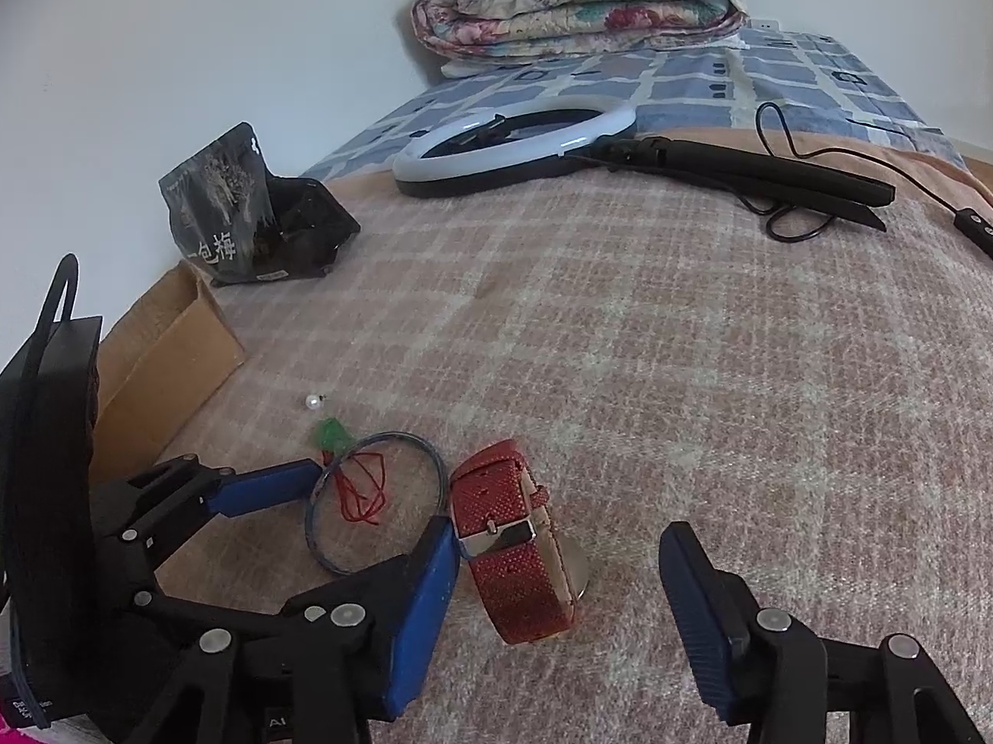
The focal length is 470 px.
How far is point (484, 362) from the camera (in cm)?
22.6
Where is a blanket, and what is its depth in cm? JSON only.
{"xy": [873, 426], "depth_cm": 15.4}
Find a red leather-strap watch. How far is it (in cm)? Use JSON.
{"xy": [531, 574], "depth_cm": 10.8}
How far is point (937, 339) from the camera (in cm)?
17.0
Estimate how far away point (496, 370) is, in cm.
22.1
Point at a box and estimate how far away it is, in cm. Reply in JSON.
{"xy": [171, 351], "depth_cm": 23.5}
